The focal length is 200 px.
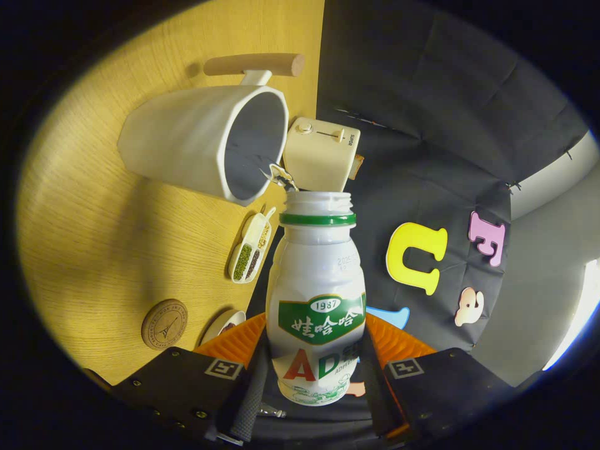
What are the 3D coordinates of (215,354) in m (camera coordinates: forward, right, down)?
(0.078, -0.045, 0.075)

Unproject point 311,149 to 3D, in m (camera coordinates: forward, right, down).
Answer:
(0.404, 0.022, -0.184)

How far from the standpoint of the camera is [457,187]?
718mm

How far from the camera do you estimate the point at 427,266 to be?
2.227 ft

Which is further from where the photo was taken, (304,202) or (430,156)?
(430,156)

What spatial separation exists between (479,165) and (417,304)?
849 millimetres

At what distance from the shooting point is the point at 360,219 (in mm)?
729

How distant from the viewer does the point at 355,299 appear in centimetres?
9.1

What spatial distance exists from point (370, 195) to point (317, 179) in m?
0.331

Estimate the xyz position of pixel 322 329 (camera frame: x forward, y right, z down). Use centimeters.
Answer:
(8.5, 1.0, 5.7)

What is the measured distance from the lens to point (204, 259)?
276 millimetres

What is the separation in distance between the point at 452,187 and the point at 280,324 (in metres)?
0.966

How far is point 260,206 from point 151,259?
29.3cm

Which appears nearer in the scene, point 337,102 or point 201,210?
point 201,210

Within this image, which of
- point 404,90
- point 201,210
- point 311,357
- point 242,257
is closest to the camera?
point 311,357

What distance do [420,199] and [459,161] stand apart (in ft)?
1.234

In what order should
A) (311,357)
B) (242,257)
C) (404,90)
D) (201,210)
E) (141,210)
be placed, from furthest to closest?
(404,90) > (242,257) > (201,210) > (141,210) > (311,357)

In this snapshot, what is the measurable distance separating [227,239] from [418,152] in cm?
86.7

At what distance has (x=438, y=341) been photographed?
23.76 inches

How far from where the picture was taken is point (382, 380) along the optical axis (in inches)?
2.26

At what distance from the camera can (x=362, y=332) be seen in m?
0.098

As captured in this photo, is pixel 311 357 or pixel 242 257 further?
pixel 242 257

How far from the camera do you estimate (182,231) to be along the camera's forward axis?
21.5cm
